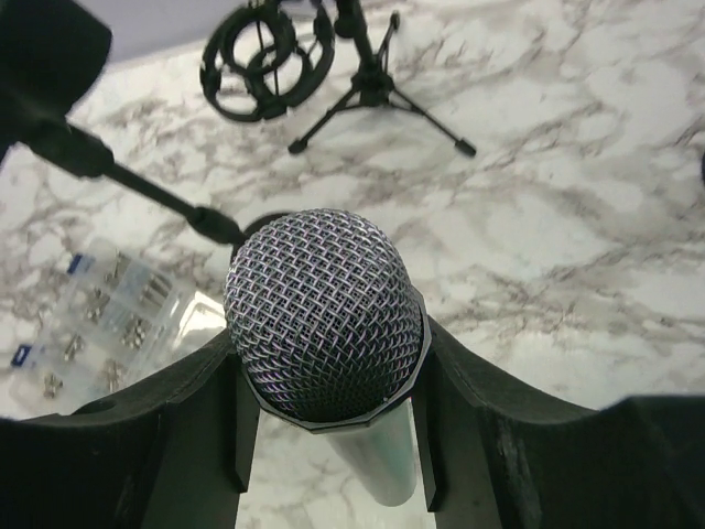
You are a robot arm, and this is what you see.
**distance camera pixel (308,341)
Tell me briefly.**
About 8.6 cm.

**Need depth of pixel (307,479) from the camera. Tell me briefly.**
Looks like 40.7 cm.

**Would you say pixel (654,31) or pixel (297,47) is farther from the camera? Tell me briefly.**
Pixel (654,31) is deeper.

**Is pixel (295,202) less than 100 cm away from where the picture was taken?**
Yes

**distance from camera to pixel (256,90)? Tell me briefly.**
It's roughly 29.7 cm from the lens.

**Compute the depth of pixel (68,369) in camera coordinates. Tell me briefly.**
49.1 cm.

**Compute the norm of the vector from pixel (308,341) to pixel (654,31). Tell me briefly.**
51.1 cm

